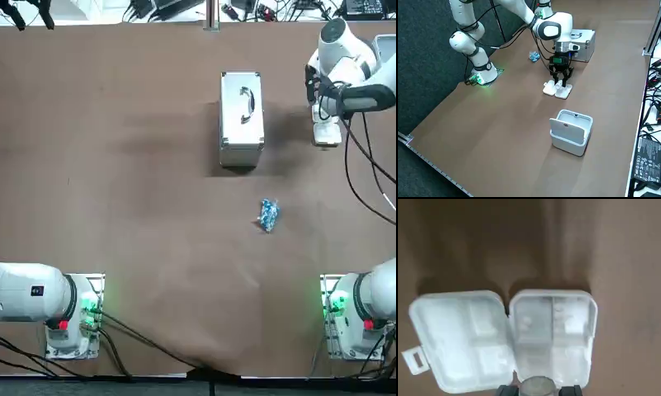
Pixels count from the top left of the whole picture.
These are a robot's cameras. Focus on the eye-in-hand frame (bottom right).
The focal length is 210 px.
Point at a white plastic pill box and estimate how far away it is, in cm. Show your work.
Position in the image: (551, 295)
Edge pixels: (420, 343), (593, 339)
Apparent size = √((593 − 420)² + (343 − 339)²) = 173 px
Real size ≈ 15.2 cm
Depth = focal length × real size / apparent size = 210 × 15.2 / 173 = 18.5 cm
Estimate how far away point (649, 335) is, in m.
0.221
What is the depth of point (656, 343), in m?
0.228
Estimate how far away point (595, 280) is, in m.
0.185
